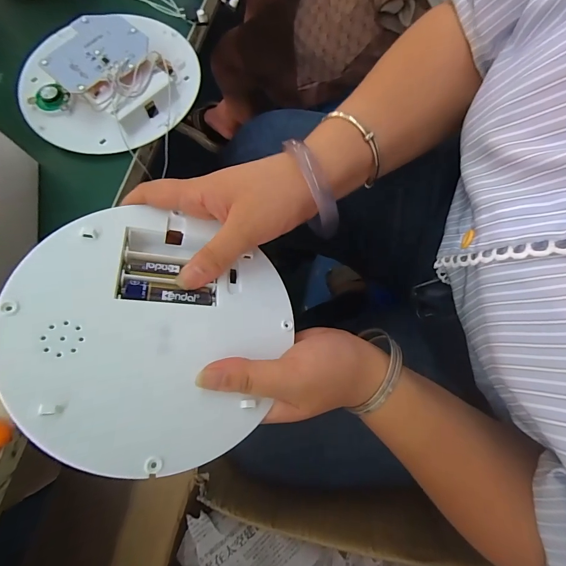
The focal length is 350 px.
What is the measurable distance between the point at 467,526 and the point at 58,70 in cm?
44.6

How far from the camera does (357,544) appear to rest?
330 mm

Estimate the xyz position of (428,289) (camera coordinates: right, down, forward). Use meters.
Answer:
(0.145, 0.006, 0.343)

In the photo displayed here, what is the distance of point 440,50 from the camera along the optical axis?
0.775 feet

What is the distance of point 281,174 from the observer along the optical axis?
20.9cm

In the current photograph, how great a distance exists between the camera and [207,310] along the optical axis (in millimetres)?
209

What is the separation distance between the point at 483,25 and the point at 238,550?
47.4 centimetres

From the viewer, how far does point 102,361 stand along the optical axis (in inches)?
6.96

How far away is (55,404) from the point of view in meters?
0.161

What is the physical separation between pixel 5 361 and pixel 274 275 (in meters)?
0.146

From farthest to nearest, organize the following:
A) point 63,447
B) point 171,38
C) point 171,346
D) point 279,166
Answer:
point 171,38, point 279,166, point 171,346, point 63,447

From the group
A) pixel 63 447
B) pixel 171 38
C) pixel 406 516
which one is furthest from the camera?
pixel 406 516

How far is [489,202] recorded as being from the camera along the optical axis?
19.0cm

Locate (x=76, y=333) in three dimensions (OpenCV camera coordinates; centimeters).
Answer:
(-10.4, 2.5, 17.8)

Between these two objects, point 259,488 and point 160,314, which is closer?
point 160,314

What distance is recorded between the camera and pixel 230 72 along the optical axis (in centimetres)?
67.8

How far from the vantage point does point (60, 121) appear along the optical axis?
29.0 centimetres

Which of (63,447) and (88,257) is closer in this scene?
(63,447)

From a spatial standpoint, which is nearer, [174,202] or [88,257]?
[88,257]

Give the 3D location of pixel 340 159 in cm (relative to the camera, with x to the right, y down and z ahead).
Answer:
(3.8, -8.0, 22.2)

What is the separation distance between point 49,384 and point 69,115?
0.237m

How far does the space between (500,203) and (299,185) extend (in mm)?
111

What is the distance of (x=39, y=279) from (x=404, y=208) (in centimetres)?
34.6
